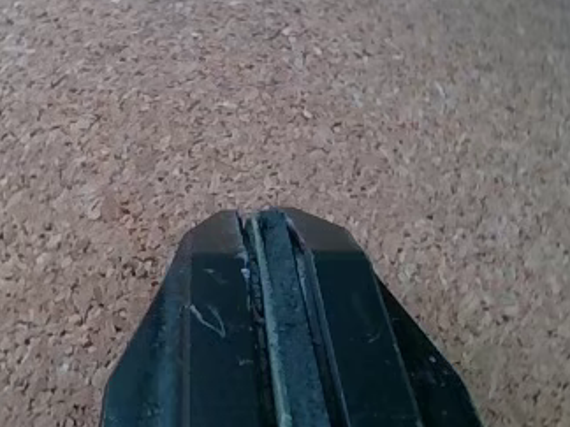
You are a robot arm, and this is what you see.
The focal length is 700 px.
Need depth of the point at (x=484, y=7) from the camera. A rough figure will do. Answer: 16 centimetres
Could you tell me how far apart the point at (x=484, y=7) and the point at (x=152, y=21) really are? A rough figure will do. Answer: 8 centimetres
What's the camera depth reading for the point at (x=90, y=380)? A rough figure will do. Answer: 9 centimetres
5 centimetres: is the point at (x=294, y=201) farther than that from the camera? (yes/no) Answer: Yes
